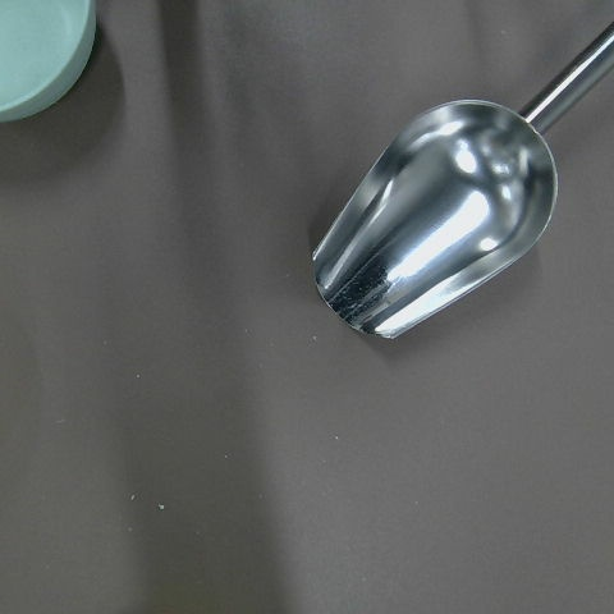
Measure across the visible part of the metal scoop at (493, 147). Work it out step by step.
Physical size ≈ 8.2 cm
Endpoints: (451, 102), (553, 211)
Apparent size = √((553 − 451)² + (211 − 102)²) = 149 px
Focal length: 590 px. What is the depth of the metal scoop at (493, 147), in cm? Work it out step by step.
Depth = focal length × physical size ÷ apparent size = 590 × 8.2 ÷ 149 = 32.5 cm
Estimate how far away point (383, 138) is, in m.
0.373
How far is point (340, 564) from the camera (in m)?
0.362
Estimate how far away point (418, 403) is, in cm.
36.3
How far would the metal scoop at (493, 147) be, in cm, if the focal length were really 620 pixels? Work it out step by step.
Depth = focal length × physical size ÷ apparent size = 620 × 8.2 ÷ 149 = 34.1 cm
